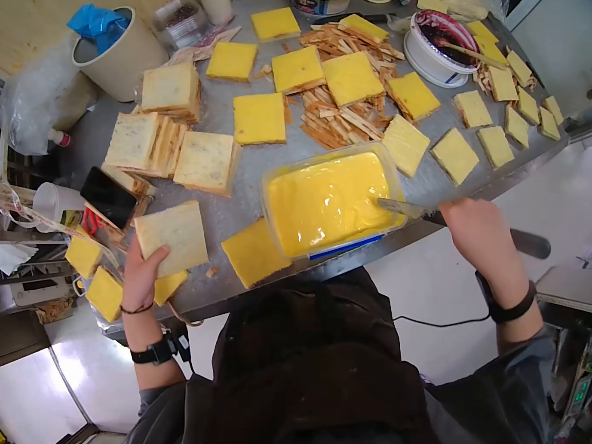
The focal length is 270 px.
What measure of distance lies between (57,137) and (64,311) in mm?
1252

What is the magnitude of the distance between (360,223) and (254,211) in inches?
8.65

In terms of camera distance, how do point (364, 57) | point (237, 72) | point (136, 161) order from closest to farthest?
point (136, 161) < point (364, 57) < point (237, 72)

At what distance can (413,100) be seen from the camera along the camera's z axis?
52.5 cm

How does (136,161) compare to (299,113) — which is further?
(299,113)

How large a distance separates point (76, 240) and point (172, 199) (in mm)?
282

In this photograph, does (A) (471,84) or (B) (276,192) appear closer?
(B) (276,192)

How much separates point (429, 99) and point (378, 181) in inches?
10.71

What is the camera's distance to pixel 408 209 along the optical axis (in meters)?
0.416

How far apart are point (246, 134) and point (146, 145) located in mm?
205

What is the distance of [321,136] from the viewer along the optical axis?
21.52 inches

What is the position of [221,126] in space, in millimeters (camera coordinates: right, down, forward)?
(-163, -216, 548)

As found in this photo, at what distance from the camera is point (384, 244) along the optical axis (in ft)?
1.756

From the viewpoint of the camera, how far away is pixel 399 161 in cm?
52.7

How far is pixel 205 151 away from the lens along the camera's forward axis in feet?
1.564

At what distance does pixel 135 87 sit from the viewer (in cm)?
46.9

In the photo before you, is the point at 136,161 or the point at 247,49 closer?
the point at 136,161

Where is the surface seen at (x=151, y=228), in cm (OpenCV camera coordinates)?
(-21.9, 0.9, 36.1)

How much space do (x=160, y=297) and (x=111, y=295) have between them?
13.7 centimetres

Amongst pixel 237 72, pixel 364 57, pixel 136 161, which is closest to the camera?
pixel 136 161

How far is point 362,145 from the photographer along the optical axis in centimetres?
47.6

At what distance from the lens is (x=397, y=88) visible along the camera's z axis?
525 millimetres

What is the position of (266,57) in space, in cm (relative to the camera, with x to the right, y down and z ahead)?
(-6.2, -40.8, 56.3)
